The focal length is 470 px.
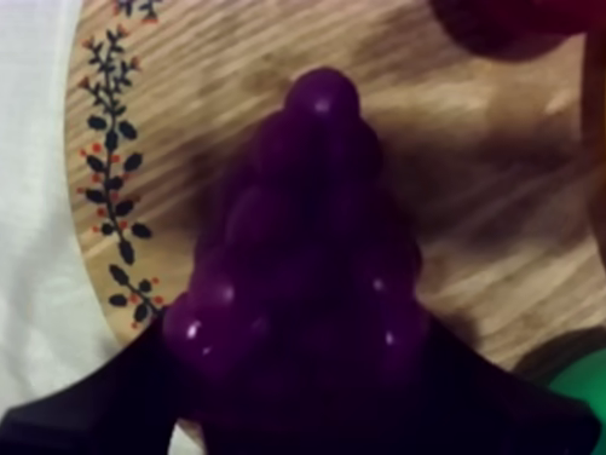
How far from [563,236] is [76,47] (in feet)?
0.584

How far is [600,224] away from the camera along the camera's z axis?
0.437ft

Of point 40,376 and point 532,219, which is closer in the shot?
point 532,219

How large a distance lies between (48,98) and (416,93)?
140mm

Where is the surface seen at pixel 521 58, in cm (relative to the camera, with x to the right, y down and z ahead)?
(6.8, -5.2, 12.7)

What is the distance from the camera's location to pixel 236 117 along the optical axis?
14.7 centimetres

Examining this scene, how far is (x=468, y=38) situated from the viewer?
129 millimetres

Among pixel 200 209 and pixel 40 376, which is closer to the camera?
pixel 200 209

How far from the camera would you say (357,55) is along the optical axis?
5.38 inches

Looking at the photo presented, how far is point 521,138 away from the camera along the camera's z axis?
0.133m

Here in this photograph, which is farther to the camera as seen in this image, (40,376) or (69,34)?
(40,376)

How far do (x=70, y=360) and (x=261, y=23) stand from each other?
16.9 cm

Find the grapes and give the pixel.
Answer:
(311, 266)

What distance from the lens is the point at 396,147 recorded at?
14.2cm

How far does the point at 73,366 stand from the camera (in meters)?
0.195

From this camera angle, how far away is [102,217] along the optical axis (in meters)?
0.159

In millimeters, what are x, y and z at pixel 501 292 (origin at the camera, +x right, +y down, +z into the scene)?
(67, 22, 146)

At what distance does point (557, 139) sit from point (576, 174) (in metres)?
0.013
